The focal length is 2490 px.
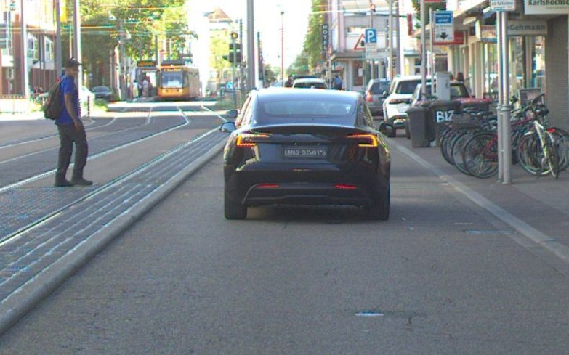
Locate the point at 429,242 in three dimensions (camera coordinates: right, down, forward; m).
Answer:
(1.39, 0.62, 23.87)

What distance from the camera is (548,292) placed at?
18059 mm

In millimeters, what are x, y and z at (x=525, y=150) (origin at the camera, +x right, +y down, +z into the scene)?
(3496, -388, 36145)

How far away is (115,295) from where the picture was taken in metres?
17.8

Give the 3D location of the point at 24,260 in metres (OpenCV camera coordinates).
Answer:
(-2.09, 0.66, 20.09)

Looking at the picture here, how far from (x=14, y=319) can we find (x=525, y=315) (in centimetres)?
343

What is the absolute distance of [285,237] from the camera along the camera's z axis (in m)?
24.2

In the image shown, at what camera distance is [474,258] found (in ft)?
70.4

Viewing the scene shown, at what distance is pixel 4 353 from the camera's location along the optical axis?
1384cm

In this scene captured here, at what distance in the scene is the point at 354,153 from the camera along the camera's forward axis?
26.2 meters

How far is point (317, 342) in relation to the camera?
14563mm

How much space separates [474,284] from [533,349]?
169 inches

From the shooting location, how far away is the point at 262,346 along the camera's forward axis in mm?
14437

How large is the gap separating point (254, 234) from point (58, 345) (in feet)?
34.8

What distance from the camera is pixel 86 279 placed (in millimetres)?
18821

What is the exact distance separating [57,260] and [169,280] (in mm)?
1240

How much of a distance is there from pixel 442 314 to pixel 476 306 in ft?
1.51
